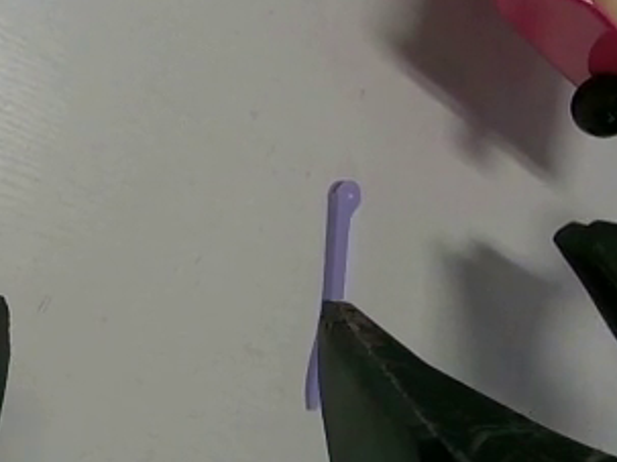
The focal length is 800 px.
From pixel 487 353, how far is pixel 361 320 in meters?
0.358

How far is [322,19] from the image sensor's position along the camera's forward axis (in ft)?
1.200

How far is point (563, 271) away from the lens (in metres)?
0.530

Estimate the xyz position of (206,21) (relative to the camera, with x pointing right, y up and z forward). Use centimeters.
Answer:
(-4.1, 8.4, 31.9)

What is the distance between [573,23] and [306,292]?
0.164 meters

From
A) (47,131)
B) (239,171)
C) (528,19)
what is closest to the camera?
(47,131)

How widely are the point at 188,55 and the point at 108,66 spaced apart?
0.123ft

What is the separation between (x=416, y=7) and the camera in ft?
1.361

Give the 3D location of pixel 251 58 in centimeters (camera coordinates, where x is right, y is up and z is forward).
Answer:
(-2.4, 7.3, 33.7)

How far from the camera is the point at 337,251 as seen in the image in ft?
1.239

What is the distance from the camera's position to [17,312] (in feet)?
0.870

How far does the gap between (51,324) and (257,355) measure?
0.330 feet

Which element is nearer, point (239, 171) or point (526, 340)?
point (239, 171)

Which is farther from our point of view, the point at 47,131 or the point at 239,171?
the point at 239,171

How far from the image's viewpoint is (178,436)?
317 millimetres

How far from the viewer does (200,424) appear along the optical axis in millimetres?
325

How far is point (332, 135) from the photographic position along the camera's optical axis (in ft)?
1.229

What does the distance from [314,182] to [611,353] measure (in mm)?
315

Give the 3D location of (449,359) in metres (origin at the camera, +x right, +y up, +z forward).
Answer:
(0.074, -0.069, 0.446)

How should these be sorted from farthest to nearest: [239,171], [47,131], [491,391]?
[491,391] → [239,171] → [47,131]

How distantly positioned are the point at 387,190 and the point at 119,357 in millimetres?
168

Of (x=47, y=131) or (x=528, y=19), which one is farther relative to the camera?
(x=528, y=19)

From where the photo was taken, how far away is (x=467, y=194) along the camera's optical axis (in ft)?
1.485
